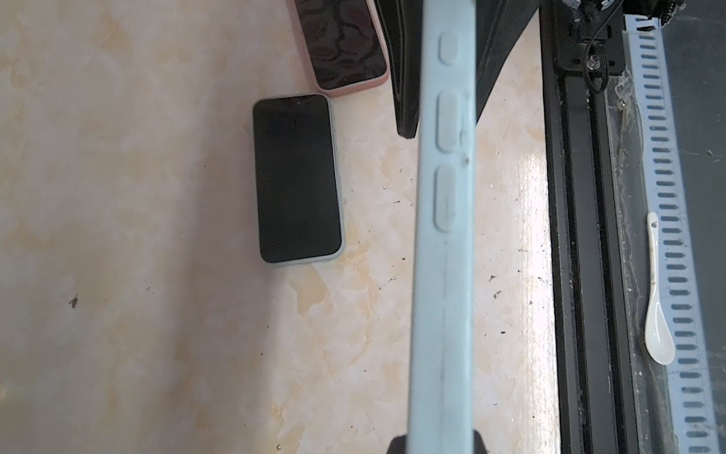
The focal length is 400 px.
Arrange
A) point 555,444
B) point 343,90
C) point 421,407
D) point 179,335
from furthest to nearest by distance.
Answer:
point 343,90 > point 179,335 > point 555,444 > point 421,407

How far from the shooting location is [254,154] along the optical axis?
387 millimetres

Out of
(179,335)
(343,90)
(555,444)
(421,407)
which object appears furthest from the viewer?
(343,90)

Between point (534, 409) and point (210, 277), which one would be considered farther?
point (210, 277)

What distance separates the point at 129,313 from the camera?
37.5cm

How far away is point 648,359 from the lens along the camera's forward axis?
308 mm

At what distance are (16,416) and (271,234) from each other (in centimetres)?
23.1

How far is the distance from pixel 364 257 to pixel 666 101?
333 millimetres

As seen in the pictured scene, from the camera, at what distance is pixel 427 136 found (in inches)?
2.85

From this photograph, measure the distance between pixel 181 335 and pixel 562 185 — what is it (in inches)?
14.10

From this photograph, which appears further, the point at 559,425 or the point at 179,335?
the point at 179,335

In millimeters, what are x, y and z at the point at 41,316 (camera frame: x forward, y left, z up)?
(383, 259, -69)

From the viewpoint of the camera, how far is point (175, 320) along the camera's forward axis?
0.369 meters

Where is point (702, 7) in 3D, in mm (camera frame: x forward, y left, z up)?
(381, -367, 223)

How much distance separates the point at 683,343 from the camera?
309 millimetres

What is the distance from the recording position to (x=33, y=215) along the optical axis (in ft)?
1.333

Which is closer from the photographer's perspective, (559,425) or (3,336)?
(559,425)

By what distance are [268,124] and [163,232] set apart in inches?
5.04

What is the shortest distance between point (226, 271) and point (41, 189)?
0.597 feet

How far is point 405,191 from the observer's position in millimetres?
374

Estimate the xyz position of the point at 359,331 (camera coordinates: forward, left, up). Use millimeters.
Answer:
(348, 0, -83)

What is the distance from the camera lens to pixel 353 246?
1.204 ft

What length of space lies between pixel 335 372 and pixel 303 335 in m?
0.040
